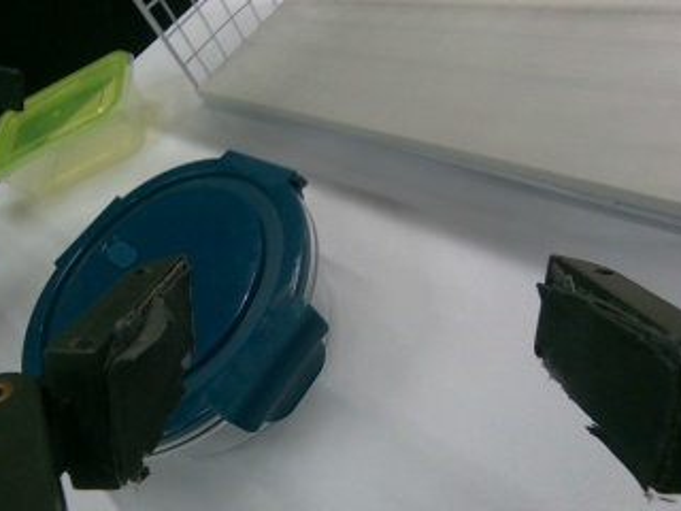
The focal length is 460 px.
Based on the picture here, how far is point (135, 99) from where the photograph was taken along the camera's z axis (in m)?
0.452

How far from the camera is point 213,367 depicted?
0.167 meters

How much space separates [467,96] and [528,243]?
0.337 feet

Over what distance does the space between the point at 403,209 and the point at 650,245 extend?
0.394 feet

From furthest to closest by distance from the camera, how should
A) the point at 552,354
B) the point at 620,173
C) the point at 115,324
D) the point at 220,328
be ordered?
the point at 620,173 → the point at 220,328 → the point at 552,354 → the point at 115,324

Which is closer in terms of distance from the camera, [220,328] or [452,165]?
[220,328]

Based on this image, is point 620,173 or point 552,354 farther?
point 620,173

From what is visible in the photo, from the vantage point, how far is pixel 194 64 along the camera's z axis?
46.5 centimetres

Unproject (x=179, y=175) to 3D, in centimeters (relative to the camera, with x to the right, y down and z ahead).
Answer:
(-8.4, -4.2, 24.0)

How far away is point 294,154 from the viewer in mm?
331

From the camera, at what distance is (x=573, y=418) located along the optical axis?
0.183 metres

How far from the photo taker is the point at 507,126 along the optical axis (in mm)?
255

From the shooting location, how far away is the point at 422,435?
0.650 ft

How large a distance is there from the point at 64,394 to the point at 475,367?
17.6cm

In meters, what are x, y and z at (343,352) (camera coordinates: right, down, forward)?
(0.001, 0.048, 0.232)

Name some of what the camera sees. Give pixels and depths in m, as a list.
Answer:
- small green-lidded box (64,118): 0.418 m

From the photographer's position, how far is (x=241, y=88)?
0.379 meters

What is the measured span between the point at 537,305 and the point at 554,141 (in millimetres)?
88
